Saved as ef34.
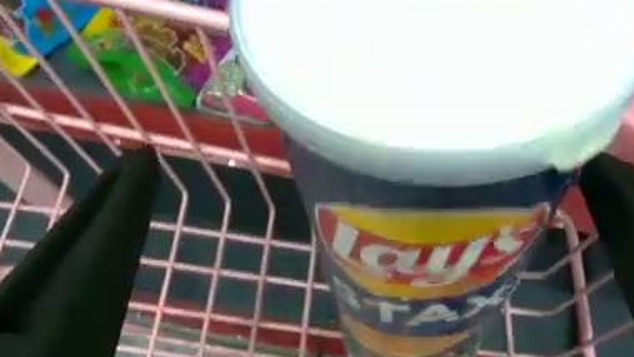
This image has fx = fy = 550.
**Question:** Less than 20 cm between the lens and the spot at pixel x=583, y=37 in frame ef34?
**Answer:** yep

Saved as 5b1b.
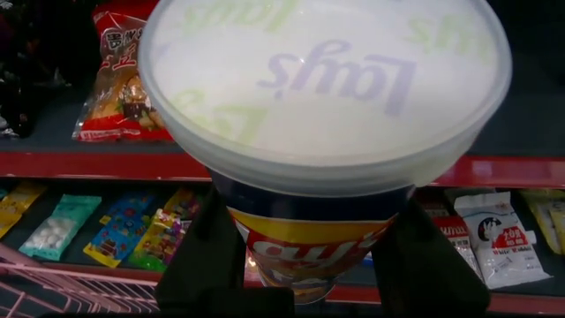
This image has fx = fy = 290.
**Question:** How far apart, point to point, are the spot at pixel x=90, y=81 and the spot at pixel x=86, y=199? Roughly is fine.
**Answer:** Close to 46 cm.

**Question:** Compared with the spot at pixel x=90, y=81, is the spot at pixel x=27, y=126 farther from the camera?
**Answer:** nope

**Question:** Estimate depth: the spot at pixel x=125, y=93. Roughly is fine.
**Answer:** 44 cm.

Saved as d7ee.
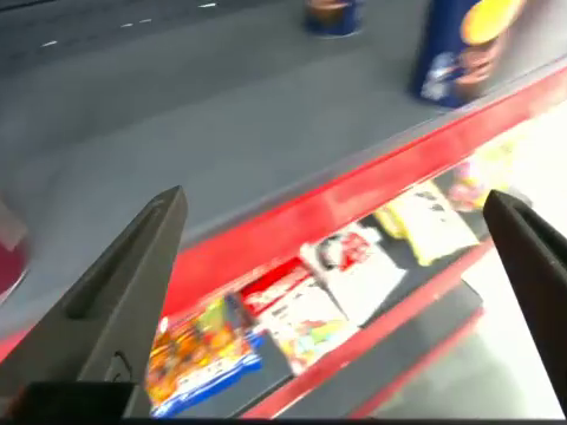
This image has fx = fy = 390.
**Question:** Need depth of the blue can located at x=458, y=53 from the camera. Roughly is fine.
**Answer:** Approximately 30 cm.

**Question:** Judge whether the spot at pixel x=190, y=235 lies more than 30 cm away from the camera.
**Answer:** nope

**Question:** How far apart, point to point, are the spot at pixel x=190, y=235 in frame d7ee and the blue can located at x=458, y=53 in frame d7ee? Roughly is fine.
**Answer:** About 25 cm apart.

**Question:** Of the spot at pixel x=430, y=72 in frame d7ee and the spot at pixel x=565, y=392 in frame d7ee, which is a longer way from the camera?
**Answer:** The spot at pixel x=430, y=72 in frame d7ee is the more distant one.

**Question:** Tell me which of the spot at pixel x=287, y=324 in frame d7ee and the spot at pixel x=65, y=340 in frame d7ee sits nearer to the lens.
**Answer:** That's the spot at pixel x=65, y=340 in frame d7ee.

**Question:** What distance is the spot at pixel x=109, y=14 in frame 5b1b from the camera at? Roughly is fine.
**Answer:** Its depth is about 49 cm.

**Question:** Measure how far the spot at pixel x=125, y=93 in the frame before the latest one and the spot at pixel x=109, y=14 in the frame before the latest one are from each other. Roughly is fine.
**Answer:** About 17 cm, straight-line.

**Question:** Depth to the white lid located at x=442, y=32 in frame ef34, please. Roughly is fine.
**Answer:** It's roughly 9 cm from the lens.

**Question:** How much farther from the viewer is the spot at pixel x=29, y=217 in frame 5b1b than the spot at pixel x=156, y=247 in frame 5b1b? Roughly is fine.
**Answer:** Close to 12 cm.

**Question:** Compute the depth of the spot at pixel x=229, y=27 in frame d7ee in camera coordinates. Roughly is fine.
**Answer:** I'd estimate 45 cm.

